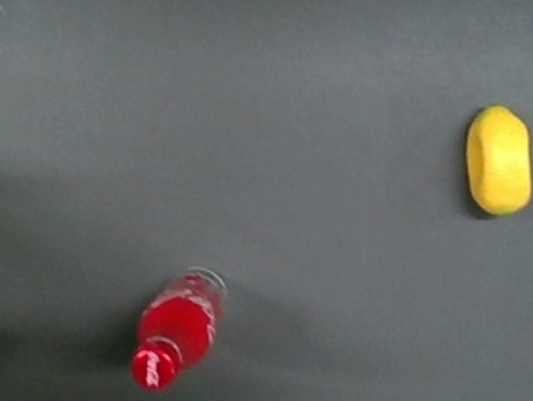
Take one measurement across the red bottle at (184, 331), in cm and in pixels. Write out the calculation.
True span ≈ 5.2 cm
Edge pixels: (141, 319), (212, 340)
Span in pixels = sqrt((212 - 141)^2 + (340 - 319)^2) = 74 px
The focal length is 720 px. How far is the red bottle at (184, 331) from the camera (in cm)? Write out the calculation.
Depth = focal length * true span / span in pixels = 720 * 5.2 / 74 = 50.6 cm
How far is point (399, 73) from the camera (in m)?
0.594
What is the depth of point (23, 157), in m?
0.615
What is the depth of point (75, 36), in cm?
60.2
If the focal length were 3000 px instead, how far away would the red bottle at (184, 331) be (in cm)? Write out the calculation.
Depth = focal length * true span / span in pixels = 3000 * 5.2 / 74 = 210.8 cm
